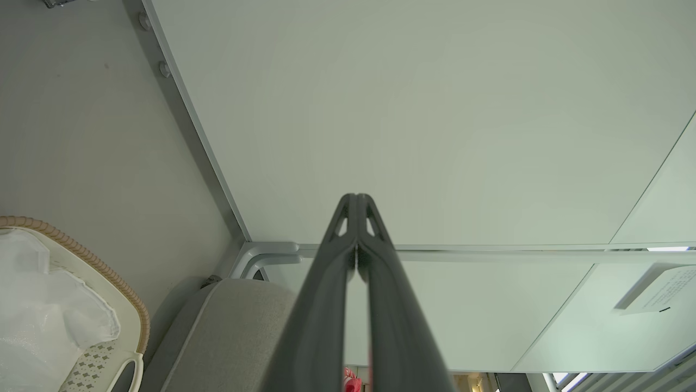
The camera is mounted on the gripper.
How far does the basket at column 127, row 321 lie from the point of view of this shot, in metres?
0.383 metres

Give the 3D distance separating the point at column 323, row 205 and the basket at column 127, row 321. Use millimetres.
492 millimetres

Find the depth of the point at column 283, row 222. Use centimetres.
79.8 centimetres

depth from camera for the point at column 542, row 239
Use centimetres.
71.0 centimetres

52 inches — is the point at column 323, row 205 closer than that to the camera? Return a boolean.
true

